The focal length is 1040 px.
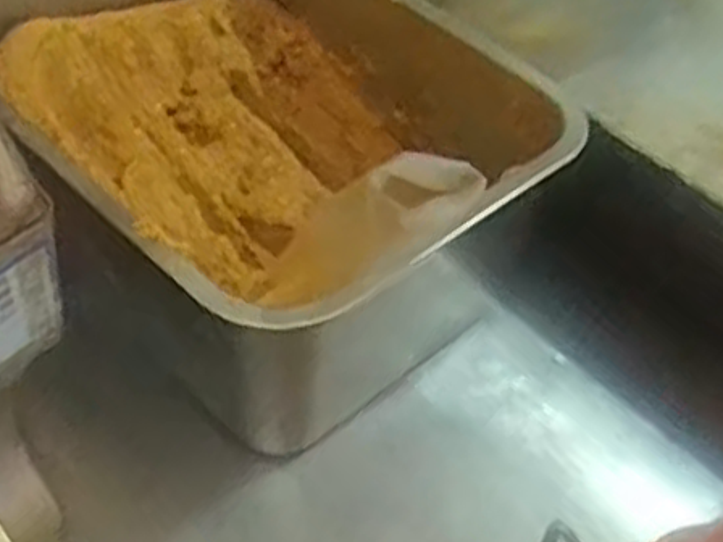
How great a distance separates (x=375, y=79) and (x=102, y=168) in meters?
0.195

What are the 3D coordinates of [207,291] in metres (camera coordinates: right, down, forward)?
(-0.071, 0.009, 0.477)

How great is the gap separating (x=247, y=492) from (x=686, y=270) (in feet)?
0.998

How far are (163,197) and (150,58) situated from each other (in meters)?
0.120

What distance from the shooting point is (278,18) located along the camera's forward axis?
73.5 cm

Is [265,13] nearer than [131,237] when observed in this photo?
No

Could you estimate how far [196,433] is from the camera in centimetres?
61.4

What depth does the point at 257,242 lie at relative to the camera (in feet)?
2.116

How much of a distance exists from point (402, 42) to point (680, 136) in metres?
0.195

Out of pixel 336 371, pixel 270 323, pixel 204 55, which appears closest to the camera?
pixel 270 323

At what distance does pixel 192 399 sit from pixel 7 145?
27.9 cm

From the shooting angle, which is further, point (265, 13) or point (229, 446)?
point (265, 13)

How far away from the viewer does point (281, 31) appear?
2.403 ft

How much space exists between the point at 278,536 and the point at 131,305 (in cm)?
15.8

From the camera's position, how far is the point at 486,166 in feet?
2.195

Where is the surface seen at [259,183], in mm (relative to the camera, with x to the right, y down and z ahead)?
(-65, -56, 661)

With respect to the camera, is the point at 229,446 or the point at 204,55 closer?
the point at 229,446

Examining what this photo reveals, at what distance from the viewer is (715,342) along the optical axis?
0.664 m

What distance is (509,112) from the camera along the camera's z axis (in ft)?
2.058

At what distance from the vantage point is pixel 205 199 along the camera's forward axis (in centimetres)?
64.6

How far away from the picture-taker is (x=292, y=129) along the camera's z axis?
71.0 cm

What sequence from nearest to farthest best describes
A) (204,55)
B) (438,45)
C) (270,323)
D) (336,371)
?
(270,323), (336,371), (438,45), (204,55)

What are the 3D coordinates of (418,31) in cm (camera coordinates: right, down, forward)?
(3.6, -15.0, 64.9)
